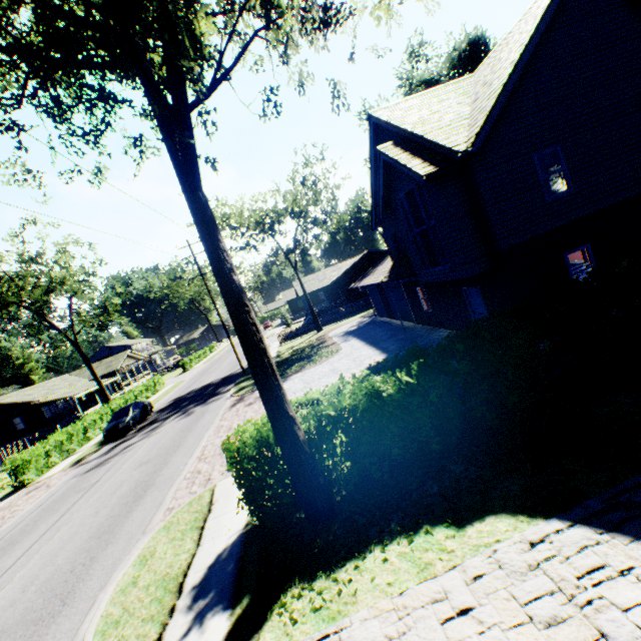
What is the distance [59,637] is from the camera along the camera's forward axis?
6523 mm

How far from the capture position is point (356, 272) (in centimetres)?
4266

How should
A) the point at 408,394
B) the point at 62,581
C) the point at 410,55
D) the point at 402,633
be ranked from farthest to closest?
the point at 410,55 → the point at 62,581 → the point at 408,394 → the point at 402,633

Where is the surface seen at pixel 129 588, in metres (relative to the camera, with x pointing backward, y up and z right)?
(-6.97, -5.83, -4.15)

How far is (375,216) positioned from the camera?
19.8m

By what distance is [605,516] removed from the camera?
4.68m

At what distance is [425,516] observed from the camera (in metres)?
5.92

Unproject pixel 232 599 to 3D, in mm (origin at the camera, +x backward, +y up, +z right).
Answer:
(-5668, -4933, -1550)

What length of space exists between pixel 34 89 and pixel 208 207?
2883 millimetres

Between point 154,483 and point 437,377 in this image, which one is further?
point 154,483

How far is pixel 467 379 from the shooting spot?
7363mm

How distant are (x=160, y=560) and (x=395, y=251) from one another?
17.8 m

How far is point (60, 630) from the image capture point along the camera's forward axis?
6.71 meters

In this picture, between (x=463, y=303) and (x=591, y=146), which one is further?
(x=463, y=303)

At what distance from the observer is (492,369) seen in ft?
24.5

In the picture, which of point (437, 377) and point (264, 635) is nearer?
point (264, 635)

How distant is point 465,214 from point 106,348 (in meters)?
80.9

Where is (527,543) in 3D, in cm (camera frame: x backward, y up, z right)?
(-474, -329, 306)

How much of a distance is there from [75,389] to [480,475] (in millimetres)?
52970

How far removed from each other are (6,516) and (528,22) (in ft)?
97.5

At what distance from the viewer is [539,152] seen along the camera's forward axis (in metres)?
10.7

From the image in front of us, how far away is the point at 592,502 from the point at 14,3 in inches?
632

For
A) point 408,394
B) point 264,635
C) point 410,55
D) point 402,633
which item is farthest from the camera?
point 410,55
